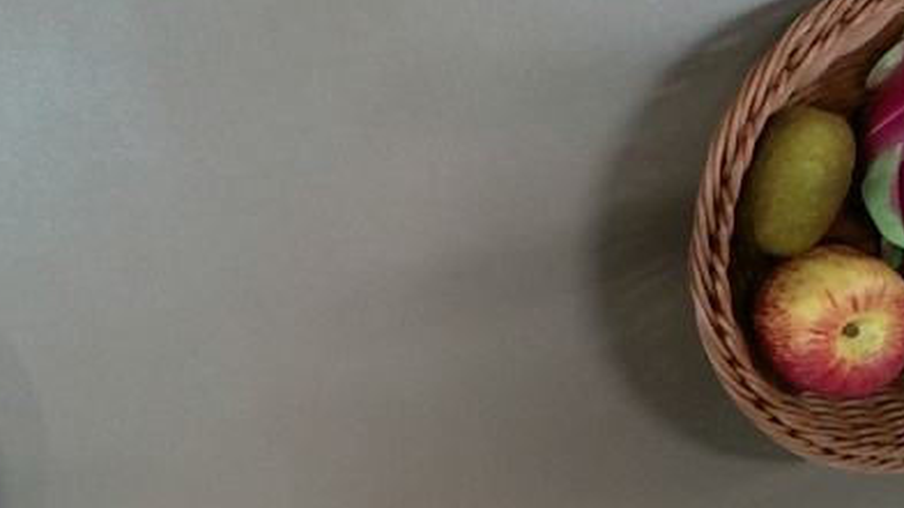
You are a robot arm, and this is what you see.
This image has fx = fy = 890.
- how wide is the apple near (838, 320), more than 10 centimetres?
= nope
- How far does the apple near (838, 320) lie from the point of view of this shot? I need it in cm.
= 40.0
